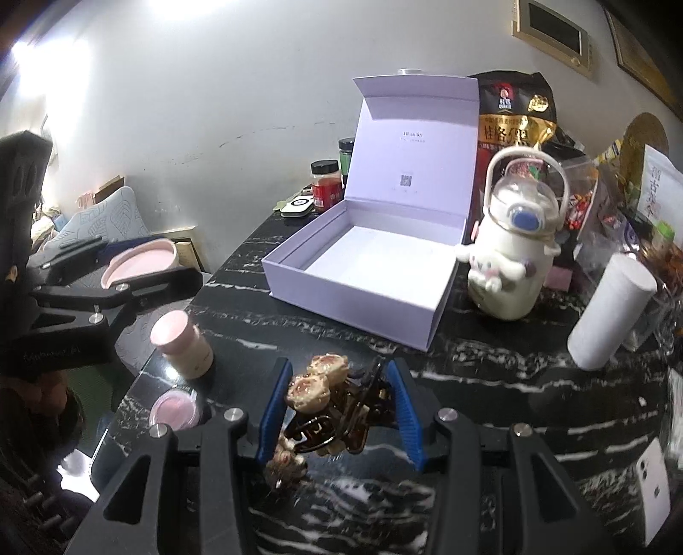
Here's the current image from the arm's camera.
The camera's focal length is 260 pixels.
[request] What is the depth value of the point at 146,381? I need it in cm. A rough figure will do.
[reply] 26 cm.
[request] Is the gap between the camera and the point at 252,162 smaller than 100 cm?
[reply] Yes.
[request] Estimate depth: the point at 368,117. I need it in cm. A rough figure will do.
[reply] 41 cm.
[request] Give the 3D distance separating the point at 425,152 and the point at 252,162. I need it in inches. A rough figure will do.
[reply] 20 in.
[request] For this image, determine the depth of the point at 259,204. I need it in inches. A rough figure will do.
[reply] 29 in.
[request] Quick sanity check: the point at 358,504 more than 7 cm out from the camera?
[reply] Yes.
